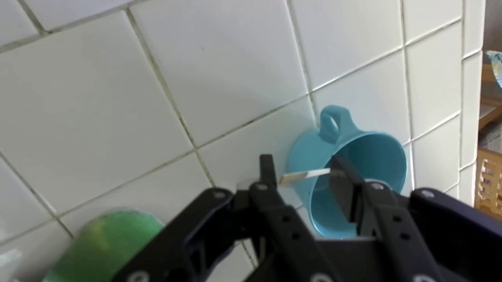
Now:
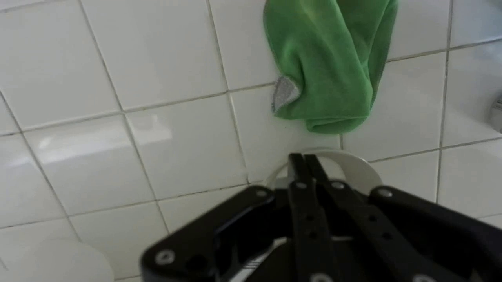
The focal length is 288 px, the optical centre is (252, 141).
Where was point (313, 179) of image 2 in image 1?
on the gripper
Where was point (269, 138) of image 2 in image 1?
out of view
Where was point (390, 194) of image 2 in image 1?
on the gripper
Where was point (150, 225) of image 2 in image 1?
out of view
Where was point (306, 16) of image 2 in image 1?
out of view
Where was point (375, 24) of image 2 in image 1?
hidden
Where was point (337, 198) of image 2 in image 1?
on the gripper
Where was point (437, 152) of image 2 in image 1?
out of view
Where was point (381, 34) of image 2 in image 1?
hidden
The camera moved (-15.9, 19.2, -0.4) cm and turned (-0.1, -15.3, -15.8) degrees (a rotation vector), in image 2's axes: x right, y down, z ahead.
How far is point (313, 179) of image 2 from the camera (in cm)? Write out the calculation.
Match in image 1: it moves with the camera, so can't triangulate
Depth ≈ 13.6 cm
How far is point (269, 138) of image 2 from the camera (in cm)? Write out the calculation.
Match in image 1: out of view, so can't triangulate
Depth ≈ 31.7 cm
